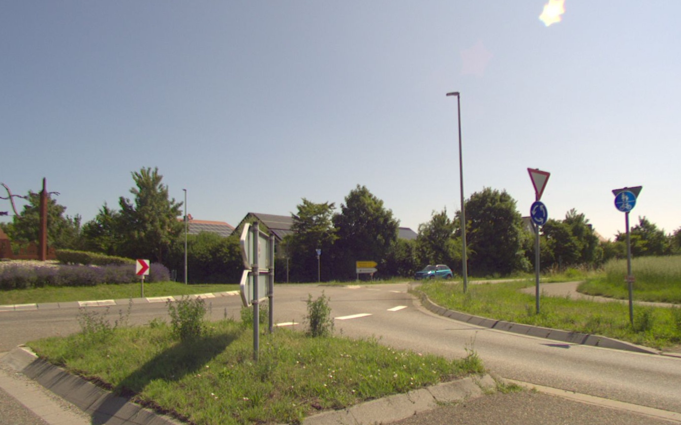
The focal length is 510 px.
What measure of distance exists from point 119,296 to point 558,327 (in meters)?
14.4

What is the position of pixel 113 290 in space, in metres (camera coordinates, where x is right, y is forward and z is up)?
(-8.23, 18.21, -2.76)

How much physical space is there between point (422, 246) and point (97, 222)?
32.5 m

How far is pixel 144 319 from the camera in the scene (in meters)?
11.3

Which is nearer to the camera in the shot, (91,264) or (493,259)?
(91,264)

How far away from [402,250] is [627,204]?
1617 inches

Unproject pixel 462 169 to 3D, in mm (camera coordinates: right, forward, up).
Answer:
(4947, 20666, 1660)

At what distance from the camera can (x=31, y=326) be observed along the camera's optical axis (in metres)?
10.00

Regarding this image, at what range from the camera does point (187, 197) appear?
139 ft

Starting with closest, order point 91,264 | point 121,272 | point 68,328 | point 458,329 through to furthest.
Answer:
point 68,328 < point 458,329 < point 121,272 < point 91,264

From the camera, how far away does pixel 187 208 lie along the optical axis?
1668 inches

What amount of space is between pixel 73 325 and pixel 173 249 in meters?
40.1

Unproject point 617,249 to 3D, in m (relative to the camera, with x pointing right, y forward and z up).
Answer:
(43.66, 79.86, -5.68)

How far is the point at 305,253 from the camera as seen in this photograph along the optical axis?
47.0 m

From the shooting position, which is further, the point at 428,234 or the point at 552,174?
the point at 428,234

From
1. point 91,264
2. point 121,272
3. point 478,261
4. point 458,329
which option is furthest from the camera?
point 478,261

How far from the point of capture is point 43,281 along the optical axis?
1694 centimetres

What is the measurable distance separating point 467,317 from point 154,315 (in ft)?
25.5

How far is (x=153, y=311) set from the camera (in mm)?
13311

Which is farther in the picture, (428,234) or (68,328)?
(428,234)

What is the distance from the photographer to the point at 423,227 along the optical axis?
57140 mm

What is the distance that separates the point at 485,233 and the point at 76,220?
148 ft

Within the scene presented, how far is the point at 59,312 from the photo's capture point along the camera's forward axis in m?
13.2
